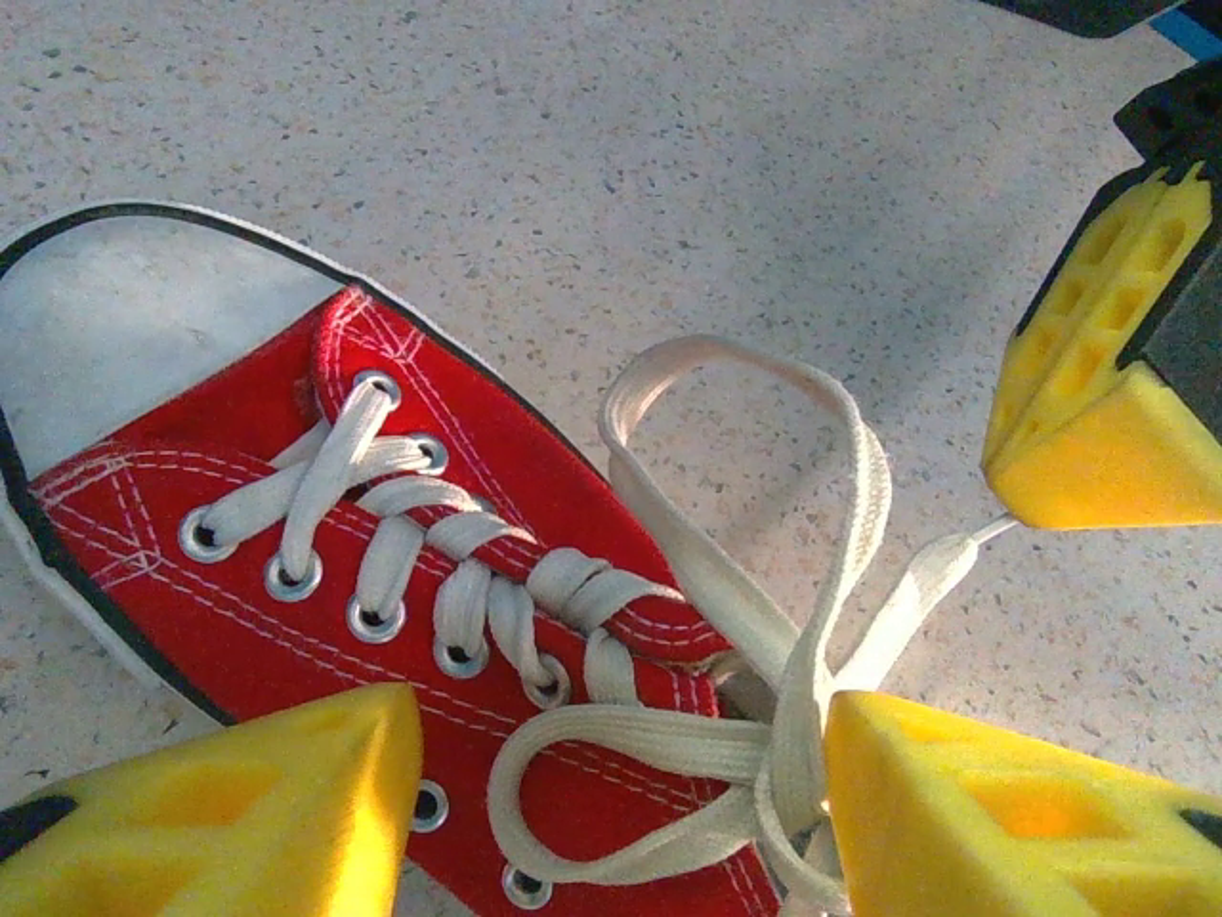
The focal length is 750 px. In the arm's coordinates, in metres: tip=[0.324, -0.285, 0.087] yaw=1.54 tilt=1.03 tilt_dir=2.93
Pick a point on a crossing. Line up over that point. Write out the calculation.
Crossing: at (800, 717)
Spot straight below the gripper: (587, 751)
Error right in the picture ~ 0.022 m
Error up in the picture ~ 0.002 m
Picture right, in the arm's axes = (cos(yaw), sin(yaw)) = (cos(1.54), sin(1.54)) = (0.031, 1.000)
Picture up, in the arm's axes = (-sin(yaw), cos(yaw)) = (-1.000, 0.031)
Move = error right * picture right + error up * picture up = 0.022 * (0.031, 1.000) + 0.002 * (-1.000, 0.031) = (-0.001, 0.022) m
Target = tip + move = (0.324, -0.285) + (-0.001, 0.022) = (0.323, -0.263) m
Length of the move = sqrt((-0.001)**2 + 0.022**2) = 0.022 m
Lined up before moving (within 0.02 m)? 0.022 >= 0.02, so no
